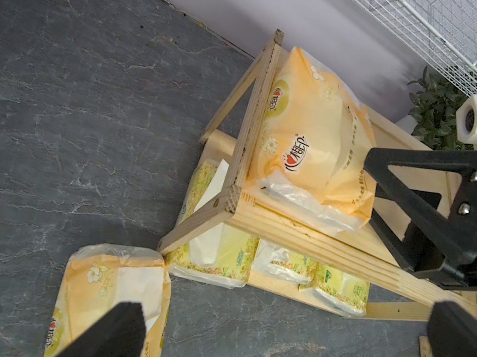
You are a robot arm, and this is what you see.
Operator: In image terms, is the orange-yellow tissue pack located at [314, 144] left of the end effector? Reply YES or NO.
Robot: NO
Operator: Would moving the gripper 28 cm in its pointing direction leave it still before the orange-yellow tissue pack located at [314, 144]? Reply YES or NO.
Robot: NO
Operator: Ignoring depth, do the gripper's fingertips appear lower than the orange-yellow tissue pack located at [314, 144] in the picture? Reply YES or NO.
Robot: YES
